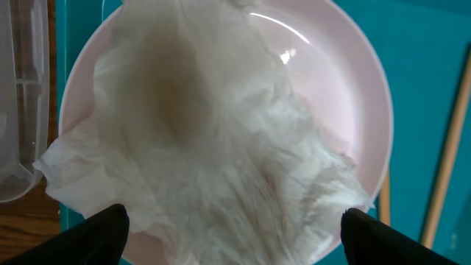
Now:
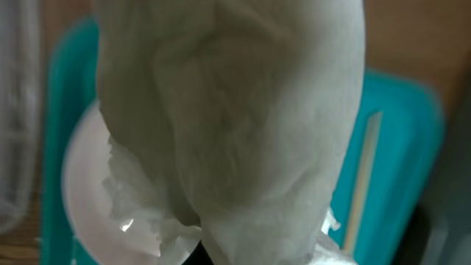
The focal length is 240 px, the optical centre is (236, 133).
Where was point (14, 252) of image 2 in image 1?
[35, 226]
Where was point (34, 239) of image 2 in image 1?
[58, 212]
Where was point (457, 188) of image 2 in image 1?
out of view
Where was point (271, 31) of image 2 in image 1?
out of view
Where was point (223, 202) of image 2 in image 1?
moved
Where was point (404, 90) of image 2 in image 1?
out of view
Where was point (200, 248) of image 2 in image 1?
on the gripper
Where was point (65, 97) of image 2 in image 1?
[74, 34]
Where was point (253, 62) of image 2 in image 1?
out of view
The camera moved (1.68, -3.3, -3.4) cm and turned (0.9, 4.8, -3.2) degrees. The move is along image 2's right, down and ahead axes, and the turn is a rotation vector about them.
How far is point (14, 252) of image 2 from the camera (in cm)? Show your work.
In image 1: (35, 226)
Lens distortion: small
Without the rotation = (35, 226) rotated by (-0.9, -4.8, 3.2) degrees = (-9, 225)
Parallax in y = 225 - 252 = -27 px
Pixels from centre = 225 - 133 = 92 px
Depth = (focal length * move down - pixels from centre * move ahead) / parallax = (240 * (-3.3) - 92 * (-3.4)) / (-27) = (-792 - (-312.8)) / (-27) = -479.2 / (-27) = 17.7 cm
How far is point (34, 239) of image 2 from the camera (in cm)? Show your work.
In image 1: (58, 212)
Lens distortion: small
Without the rotation = (58, 212) rotated by (-0.9, -4.8, 3.2) degrees = (19, 211)
Parallax in y = 211 - 239 = -28 px
Pixels from centre = 211 - 133 = 78 px
Depth = (focal length * move down - pixels from centre * move ahead) / parallax = (240 * (-3.3) - 78 * (-3.4)) / (-28) = (-792 - (-265.2)) / (-28) = -526.8 / (-28) = 18.8 cm
